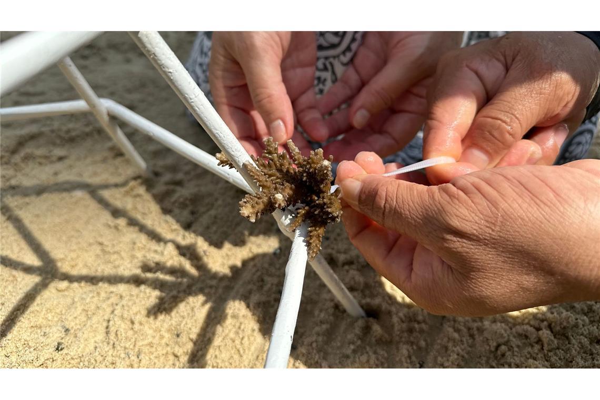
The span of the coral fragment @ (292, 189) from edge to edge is 4 inches.
